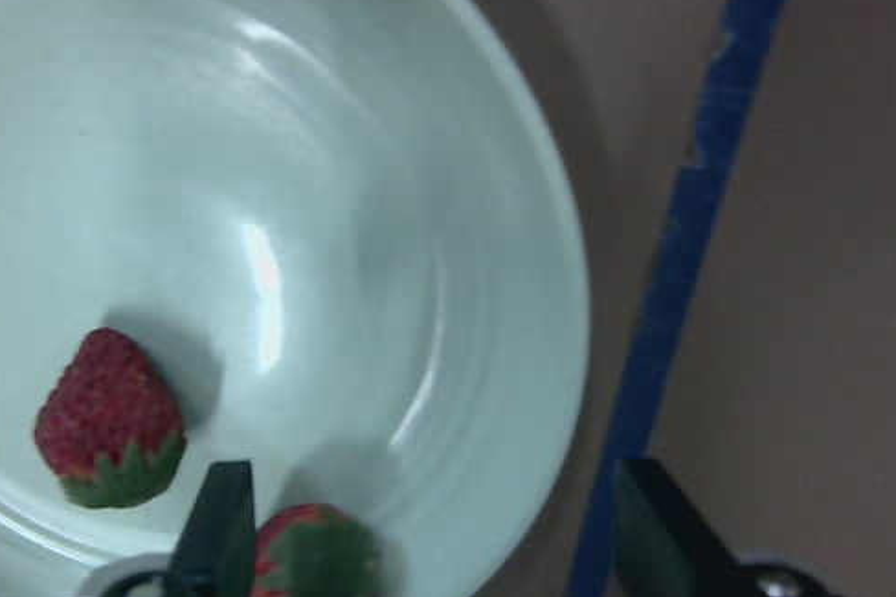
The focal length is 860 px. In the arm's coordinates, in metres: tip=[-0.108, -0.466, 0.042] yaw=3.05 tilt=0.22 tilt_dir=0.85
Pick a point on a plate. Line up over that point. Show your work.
Plate: pixel (171, 100)
Spot straight below the gripper: (446, 419)
Offset right in the picture ≈ -0.056 m
Offset up in the picture ≈ 0.068 m
Picture right, in the arm's axes = (cos(yaw), sin(yaw)) = (cos(3.05), sin(3.05)) = (-0.996, 0.091)
Picture up, in the arm's axes = (-sin(yaw), cos(yaw)) = (-0.091, -0.996)
Move = offset right × picture right + offset up × picture up = -0.056 × (-0.996, 0.091) + 0.068 × (-0.091, -0.996) = (0.050, -0.073) m
Target = tip + move = (-0.108, -0.466) + (0.050, -0.073) = (-0.058, -0.539) m
Distance to move = √(0.050² + (-0.073)²) = 0.088 m
Lined up before the move (within 0.02 m)? 0.088 ≥ 0.02, so no
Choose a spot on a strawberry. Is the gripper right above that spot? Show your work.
Strawberry: pixel (111, 436)
Spot straight below the gripper: (446, 419)
Offset right in the picture ≈ -0.071 m
Offset up in the picture ≈ -0.001 m
Picture right, in the arm's axes = (cos(yaw), sin(yaw)) = (cos(3.05), sin(3.05)) = (-0.996, 0.091)
Picture up, in the arm's axes = (-sin(yaw), cos(yaw)) = (-0.091, -0.996)
Move = offset right × picture right + offset up × picture up = -0.071 × (-0.996, 0.091) + (-0.001) × (-0.091, -0.996) = (0.071, -0.005) m
Target = tip + move = (-0.108, -0.466) + (0.071, -0.005) = (-0.037, -0.471) m
Distance to move = √(0.071² + (-0.005)²) = 0.071 m
Lined up (within 0.02 m)? 0.071 ≥ 0.02, so no
